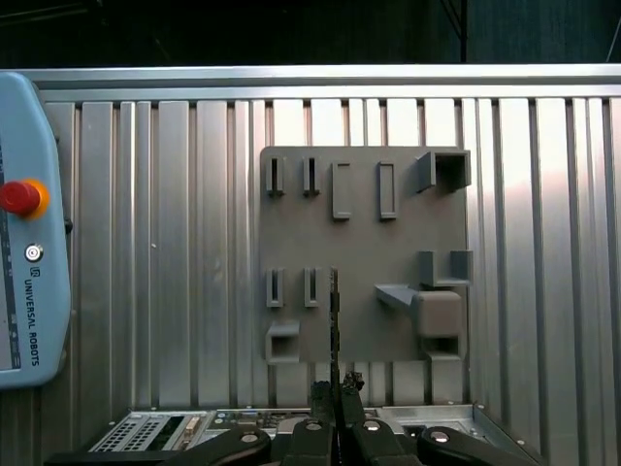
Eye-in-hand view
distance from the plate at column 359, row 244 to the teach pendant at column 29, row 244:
308 mm
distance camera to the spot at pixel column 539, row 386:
389 mm
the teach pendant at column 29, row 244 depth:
347 mm
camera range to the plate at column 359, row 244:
385 mm
